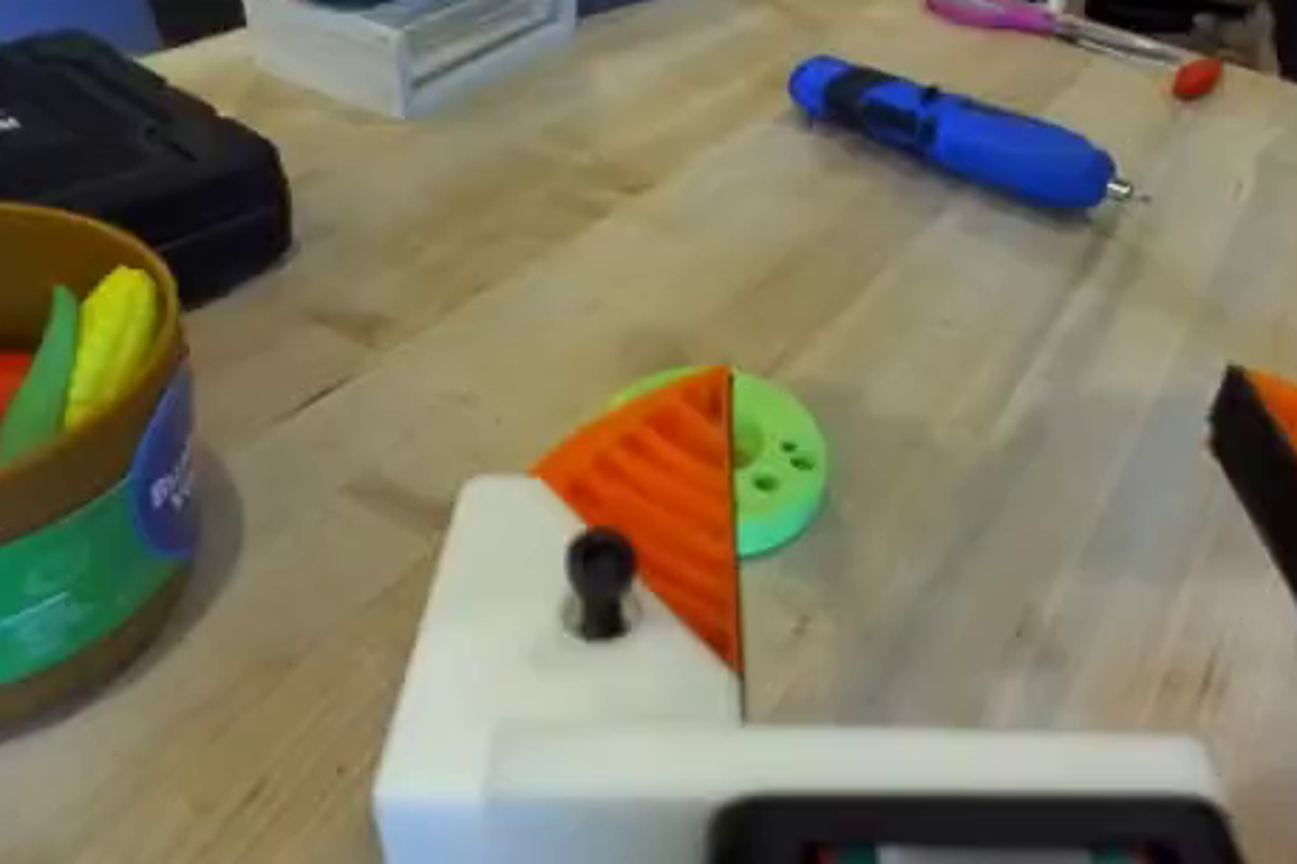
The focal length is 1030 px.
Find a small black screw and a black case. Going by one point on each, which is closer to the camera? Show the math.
Small black screw: pixel (604, 556), depth ≈ 13.5 cm
Black case: pixel (49, 126), depth ≈ 42.9 cm
Comparison: 13.5 < 42.9
Closer to the camera: small black screw
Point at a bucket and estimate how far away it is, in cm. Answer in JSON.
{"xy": [12, 576], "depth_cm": 25.2}
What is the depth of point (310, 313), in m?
0.450
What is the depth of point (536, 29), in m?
0.693
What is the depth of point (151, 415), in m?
0.271
